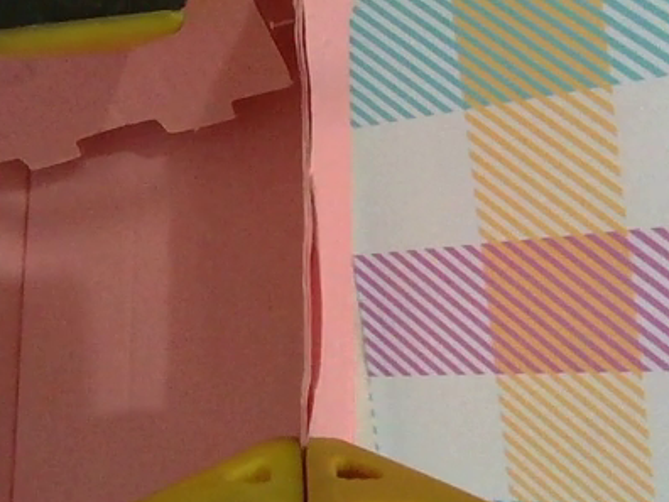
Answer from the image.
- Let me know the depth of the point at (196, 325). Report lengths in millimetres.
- 170 mm.
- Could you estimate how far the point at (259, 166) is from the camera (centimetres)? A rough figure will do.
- About 17 cm from the camera.
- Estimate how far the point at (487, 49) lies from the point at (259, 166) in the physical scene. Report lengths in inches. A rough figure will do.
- Looks like 12 in.
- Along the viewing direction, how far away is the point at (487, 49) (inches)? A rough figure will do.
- About 16 in.
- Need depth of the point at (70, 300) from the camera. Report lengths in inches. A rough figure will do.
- It's about 7 in away.
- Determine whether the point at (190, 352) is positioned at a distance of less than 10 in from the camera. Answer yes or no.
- yes
